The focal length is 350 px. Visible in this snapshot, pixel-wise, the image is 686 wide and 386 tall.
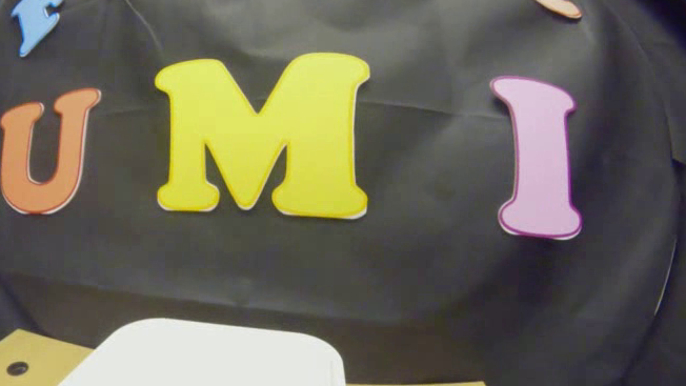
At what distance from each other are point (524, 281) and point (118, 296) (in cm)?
74.2

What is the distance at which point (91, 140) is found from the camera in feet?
1.643

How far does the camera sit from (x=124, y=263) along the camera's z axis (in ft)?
1.632

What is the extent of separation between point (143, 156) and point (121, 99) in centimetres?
14.4

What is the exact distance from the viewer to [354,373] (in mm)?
539

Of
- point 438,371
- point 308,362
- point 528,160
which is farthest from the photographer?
point 438,371

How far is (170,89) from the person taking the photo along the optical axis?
0.502 m

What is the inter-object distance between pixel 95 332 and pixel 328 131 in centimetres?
63.9

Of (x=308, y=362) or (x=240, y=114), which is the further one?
(x=240, y=114)

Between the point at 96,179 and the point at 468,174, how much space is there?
634 millimetres

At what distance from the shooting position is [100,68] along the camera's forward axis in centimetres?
50.5

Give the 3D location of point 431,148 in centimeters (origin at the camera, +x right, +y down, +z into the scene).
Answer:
(14.0, -8.3, 51.4)

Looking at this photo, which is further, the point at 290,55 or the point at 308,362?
the point at 290,55

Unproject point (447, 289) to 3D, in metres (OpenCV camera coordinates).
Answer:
(0.178, 0.165, 0.516)

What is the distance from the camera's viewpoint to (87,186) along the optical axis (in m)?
0.496

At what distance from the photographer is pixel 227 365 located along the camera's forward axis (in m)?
0.237

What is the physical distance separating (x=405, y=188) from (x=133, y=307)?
20.93 inches

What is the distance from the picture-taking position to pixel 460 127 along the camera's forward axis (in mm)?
513

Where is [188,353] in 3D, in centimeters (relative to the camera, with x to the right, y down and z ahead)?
(-12.8, 15.4, 23.5)

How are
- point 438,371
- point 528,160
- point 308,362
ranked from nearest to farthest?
1. point 308,362
2. point 528,160
3. point 438,371

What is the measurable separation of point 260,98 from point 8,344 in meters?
0.825

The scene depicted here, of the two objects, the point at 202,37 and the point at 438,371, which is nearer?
the point at 202,37

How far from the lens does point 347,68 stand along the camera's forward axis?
513 mm
